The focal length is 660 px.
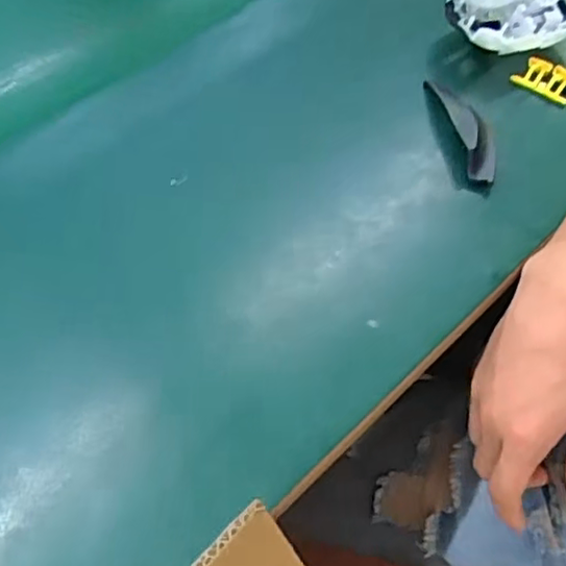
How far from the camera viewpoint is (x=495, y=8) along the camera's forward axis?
1.682 ft

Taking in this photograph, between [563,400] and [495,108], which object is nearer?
[563,400]

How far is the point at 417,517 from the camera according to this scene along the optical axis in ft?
1.62

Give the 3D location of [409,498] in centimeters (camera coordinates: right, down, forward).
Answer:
(9.7, 16.4, 49.9)

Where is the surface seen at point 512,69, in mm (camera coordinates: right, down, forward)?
(177, -164, 501)

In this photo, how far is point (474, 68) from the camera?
505mm

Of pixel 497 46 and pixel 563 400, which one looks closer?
pixel 563 400

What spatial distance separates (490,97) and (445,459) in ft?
0.90

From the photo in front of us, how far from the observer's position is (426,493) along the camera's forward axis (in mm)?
497

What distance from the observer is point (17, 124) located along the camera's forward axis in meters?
0.74

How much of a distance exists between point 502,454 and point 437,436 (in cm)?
12.3

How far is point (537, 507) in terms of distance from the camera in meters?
0.46

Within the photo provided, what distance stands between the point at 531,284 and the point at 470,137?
0.11m

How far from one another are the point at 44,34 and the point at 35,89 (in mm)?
84

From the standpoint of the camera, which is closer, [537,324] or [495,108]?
[537,324]

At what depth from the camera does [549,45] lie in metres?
0.51

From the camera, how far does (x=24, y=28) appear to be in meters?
0.75

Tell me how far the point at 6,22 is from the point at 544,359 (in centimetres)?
66.8

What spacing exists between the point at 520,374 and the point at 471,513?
0.508 feet

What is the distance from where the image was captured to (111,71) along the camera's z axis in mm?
704

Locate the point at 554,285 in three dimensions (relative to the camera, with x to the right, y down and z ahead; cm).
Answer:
(15.8, 0.1, 37.8)
